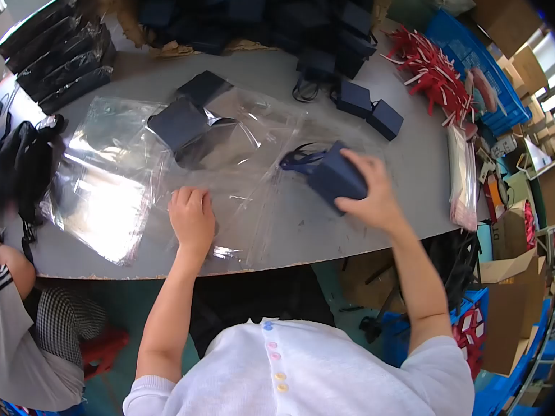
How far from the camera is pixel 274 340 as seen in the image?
0.887 feet

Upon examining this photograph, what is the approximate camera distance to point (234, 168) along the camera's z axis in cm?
43.5

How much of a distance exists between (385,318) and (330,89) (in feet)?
3.953

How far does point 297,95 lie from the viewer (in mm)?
522

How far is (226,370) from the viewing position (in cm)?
20.0

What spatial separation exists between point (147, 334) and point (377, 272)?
2.392ft

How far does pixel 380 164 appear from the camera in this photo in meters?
0.353

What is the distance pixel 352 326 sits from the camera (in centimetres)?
111.2

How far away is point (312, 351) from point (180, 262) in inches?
9.33

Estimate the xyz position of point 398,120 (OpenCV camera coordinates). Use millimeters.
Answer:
(353, -254, 540)

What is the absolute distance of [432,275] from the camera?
0.292 m

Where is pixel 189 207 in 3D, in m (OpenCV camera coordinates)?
(-0.135, -0.002, 0.326)

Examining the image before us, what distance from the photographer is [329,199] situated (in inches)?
14.87

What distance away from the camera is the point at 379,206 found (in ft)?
1.005

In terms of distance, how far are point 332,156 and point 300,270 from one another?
12.28 inches

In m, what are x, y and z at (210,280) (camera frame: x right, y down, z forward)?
(-0.169, 0.185, 0.527)
